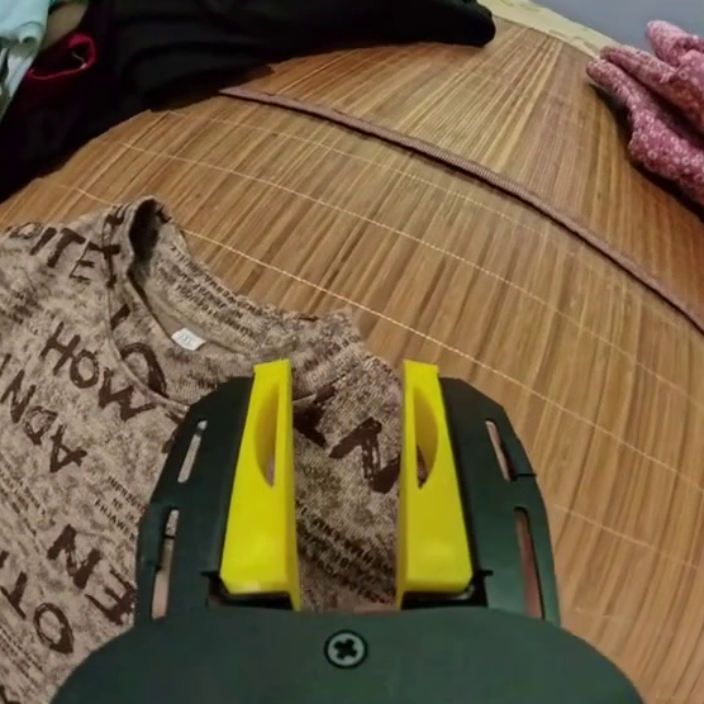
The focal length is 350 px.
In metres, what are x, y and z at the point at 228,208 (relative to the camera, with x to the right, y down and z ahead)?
(-0.091, -0.109, 0.246)

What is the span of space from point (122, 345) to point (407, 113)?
315 mm

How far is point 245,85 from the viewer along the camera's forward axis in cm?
31.4

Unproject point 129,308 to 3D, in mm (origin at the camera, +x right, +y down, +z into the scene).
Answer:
(-141, -30, 199)

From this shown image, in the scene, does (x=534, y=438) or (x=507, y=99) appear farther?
(x=507, y=99)

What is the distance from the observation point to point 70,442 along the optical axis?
6.80 inches

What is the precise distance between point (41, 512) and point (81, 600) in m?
0.061

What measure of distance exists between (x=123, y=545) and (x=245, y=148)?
0.308 m

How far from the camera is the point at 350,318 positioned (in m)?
0.197

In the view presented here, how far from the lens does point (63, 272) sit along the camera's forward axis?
0.697 feet

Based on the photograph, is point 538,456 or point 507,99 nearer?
point 538,456

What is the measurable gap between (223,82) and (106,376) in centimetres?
33.4

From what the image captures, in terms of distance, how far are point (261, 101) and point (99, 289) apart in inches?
9.54

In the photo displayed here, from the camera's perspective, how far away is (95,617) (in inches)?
5.27

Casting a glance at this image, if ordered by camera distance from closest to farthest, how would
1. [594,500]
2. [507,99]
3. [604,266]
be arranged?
[594,500], [604,266], [507,99]

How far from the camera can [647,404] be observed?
206 mm

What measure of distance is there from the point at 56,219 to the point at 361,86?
0.327m

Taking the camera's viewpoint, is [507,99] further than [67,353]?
Yes

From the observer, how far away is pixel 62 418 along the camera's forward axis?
178 mm

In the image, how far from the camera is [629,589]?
158 millimetres

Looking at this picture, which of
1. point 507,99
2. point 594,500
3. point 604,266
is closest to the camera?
point 594,500

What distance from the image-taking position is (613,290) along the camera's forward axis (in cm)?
23.9

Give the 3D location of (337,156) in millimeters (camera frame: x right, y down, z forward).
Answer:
(-11, -162, 271)
